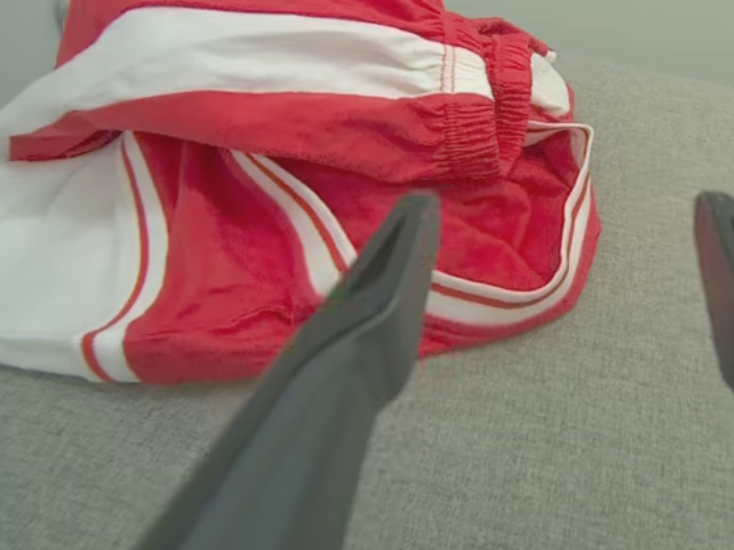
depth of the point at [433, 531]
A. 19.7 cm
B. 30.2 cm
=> A.
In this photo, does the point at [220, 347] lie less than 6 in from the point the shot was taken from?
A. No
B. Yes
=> A.
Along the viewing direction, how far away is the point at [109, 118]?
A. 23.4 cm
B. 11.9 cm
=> A.
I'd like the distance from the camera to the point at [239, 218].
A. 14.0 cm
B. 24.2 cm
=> B.
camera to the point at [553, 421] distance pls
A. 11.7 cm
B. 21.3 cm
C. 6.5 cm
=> B.
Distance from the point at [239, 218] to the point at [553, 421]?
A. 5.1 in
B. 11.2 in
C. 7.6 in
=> A.
